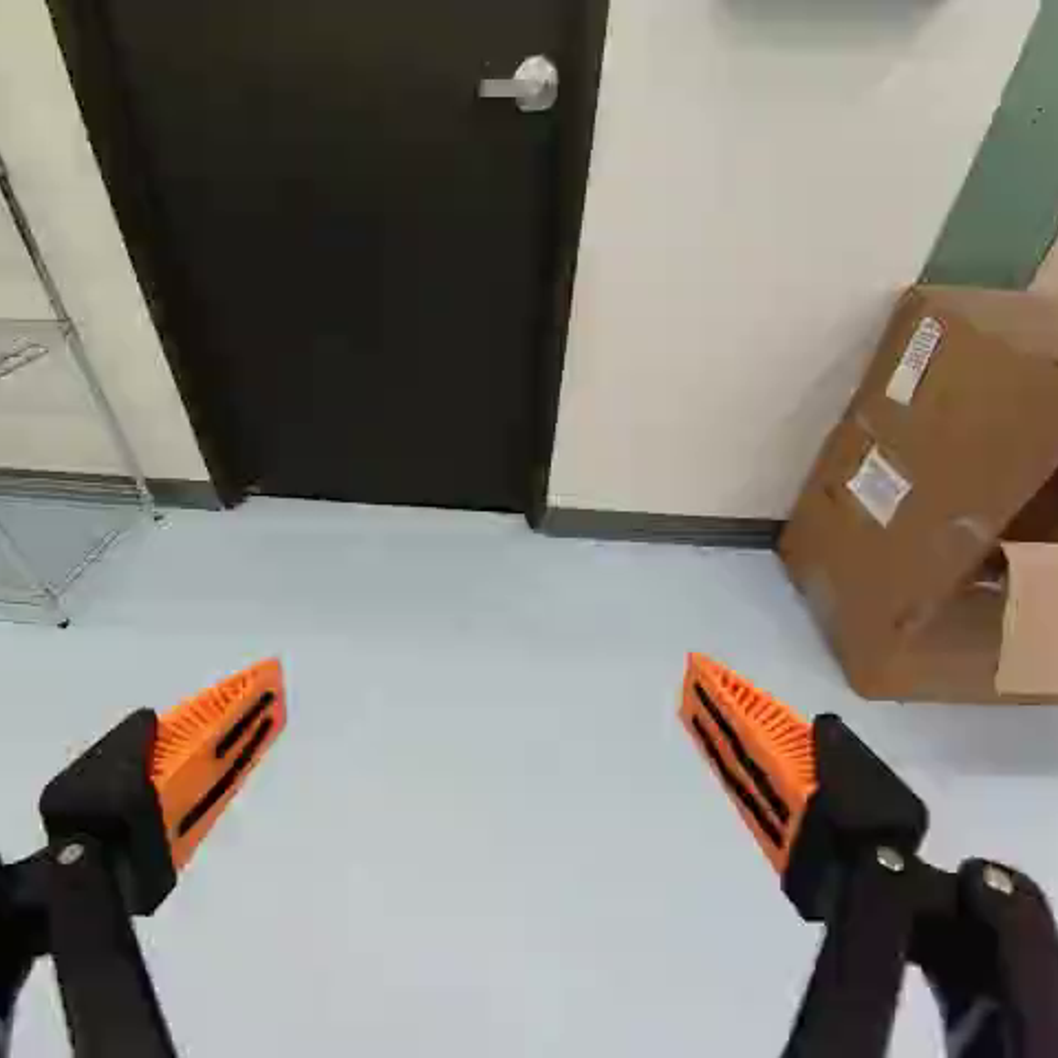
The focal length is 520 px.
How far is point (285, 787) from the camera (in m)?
0.938
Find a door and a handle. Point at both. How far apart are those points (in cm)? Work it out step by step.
Door: pixel (333, 245), depth ≈ 117.7 cm
Handle: pixel (525, 84), depth ≈ 94.7 cm
Difference across the image ≈ 44.4 cm
Depth difference = 117.7 - 94.7 = 23.0 cm
Distance = √(difference across the image² + depth difference²) = √(44.4² + 23.0²) = 50.0 cm
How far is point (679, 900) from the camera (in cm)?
82.1
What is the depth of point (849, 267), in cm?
104.1
